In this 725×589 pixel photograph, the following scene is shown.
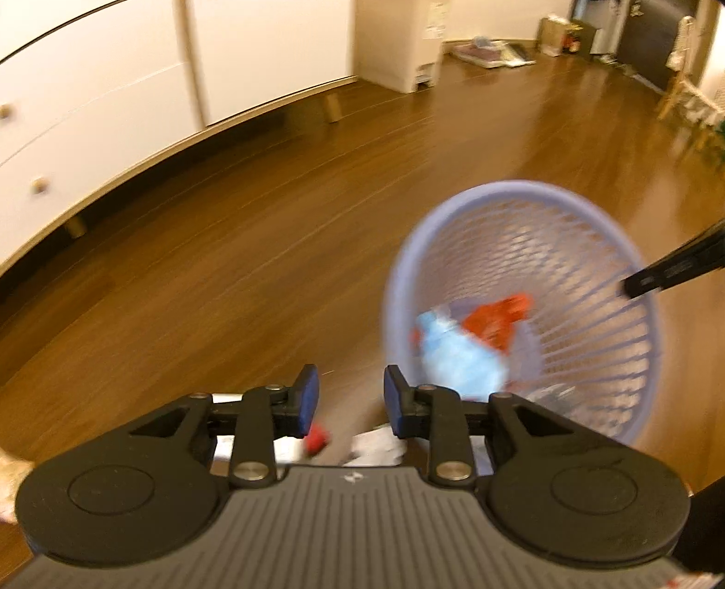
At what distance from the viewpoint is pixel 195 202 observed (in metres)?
0.590

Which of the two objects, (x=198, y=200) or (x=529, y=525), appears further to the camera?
(x=198, y=200)

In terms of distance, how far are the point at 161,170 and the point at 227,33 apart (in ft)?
1.192

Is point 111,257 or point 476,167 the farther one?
point 476,167

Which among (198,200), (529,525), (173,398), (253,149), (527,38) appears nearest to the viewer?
(529,525)

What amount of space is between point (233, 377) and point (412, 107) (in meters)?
0.851

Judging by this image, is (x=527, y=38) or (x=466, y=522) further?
(x=527, y=38)

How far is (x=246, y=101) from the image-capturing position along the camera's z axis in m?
0.549

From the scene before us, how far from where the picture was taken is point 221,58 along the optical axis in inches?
17.86

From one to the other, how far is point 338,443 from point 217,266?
1.054 ft

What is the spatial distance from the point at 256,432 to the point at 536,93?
5.115 feet

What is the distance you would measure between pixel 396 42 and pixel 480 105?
1.099ft

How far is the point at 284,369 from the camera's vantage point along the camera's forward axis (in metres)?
0.417

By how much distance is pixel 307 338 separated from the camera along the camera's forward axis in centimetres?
44.4

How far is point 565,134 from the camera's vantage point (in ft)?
2.972

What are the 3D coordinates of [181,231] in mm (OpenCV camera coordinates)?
(-320, -112, 546)

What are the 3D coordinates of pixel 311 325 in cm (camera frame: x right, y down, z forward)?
(-6.8, 4.1, 45.5)

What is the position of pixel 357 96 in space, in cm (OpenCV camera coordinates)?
(-1.2, -57.9, 89.6)

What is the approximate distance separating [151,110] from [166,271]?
0.273 m

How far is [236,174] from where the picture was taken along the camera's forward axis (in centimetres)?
64.5

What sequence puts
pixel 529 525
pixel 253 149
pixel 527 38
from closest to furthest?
pixel 529 525 < pixel 253 149 < pixel 527 38

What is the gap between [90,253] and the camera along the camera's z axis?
0.508 meters

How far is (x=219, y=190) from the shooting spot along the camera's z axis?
2.009 feet
